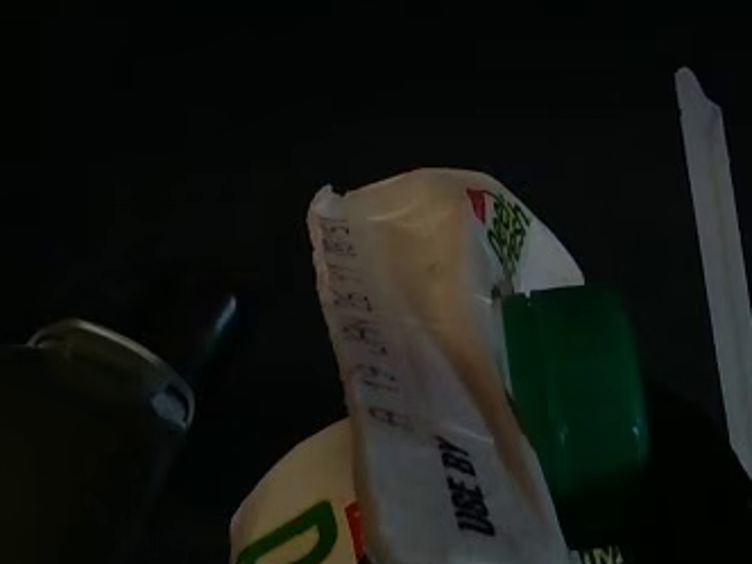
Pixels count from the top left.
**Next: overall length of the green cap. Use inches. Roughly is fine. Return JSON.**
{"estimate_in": 1}

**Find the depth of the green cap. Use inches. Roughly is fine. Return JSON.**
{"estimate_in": 3}

